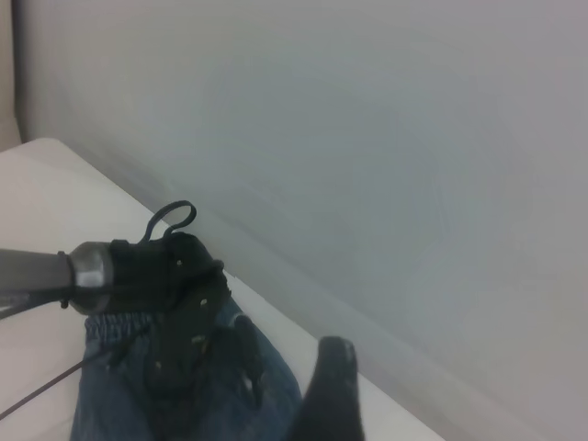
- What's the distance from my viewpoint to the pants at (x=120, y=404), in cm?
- About 66.9 cm.
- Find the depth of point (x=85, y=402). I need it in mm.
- Roughly 665 mm from the viewpoint.
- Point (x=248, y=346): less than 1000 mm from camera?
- yes
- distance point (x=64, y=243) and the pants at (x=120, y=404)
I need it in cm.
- Looks like 29.5 cm.
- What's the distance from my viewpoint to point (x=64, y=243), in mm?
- 850 mm from the camera.
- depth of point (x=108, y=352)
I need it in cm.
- Its depth is about 71.6 cm.
